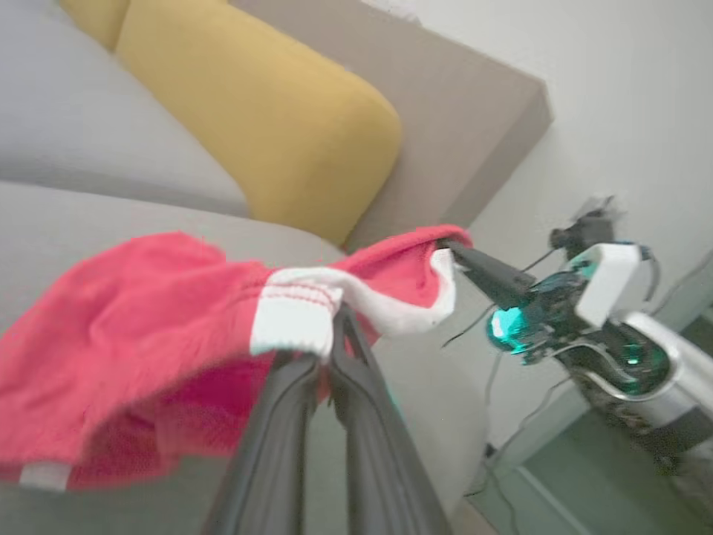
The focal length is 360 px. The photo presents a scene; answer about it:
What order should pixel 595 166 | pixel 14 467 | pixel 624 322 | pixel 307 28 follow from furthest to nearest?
pixel 307 28 → pixel 595 166 → pixel 624 322 → pixel 14 467

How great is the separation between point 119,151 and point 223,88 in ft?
1.502

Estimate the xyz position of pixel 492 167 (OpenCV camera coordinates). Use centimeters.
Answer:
(34.3, -25.4, 97.0)

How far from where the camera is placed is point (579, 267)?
0.276 metres

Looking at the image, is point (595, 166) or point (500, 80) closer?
point (500, 80)

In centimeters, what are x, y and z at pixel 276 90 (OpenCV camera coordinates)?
(-18.6, -41.2, 84.3)

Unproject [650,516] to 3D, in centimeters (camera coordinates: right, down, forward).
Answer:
(69.5, 58.8, 85.3)

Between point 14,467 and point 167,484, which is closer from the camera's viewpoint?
point 14,467

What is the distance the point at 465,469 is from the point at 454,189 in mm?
687

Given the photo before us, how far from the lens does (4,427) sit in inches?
5.51

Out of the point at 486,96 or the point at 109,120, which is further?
the point at 486,96

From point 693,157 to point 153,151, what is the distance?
1227 millimetres

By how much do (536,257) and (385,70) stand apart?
0.682 metres

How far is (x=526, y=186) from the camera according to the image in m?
1.118

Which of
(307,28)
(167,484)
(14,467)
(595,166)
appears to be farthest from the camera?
(307,28)

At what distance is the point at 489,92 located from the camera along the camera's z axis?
35.55 inches

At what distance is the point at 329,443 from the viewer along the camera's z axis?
29.6 cm

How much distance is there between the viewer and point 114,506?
17.0 cm

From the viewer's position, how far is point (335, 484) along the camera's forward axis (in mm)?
268

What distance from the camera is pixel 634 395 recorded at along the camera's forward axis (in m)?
0.268

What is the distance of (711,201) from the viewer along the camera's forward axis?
2.985 ft

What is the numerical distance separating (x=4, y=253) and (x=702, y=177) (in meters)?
1.303

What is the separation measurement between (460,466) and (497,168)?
2.665 feet
